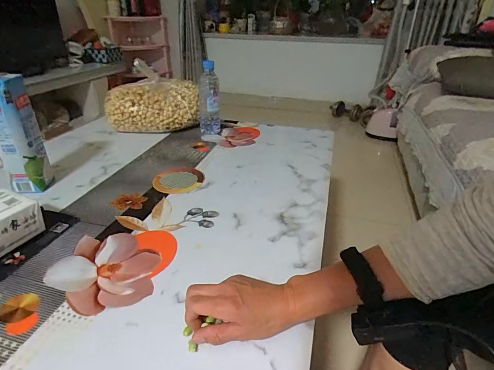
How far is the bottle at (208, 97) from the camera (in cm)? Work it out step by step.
Edges: (207, 59), (210, 135)
Real size: about 22.8 cm
Apparent size = sqrt((210 - 207)^2 + (135 - 59)^2) = 76 px
Focal length: about 320 px
Depth = focal length * real size / apparent size = 320 * 22.8 / 76 = 96.0 cm
